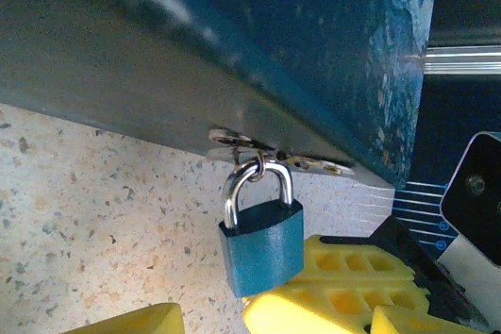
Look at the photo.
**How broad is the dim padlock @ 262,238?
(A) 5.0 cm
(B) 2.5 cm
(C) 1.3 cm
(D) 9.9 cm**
(B)

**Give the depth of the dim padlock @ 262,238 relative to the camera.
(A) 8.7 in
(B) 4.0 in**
(B)

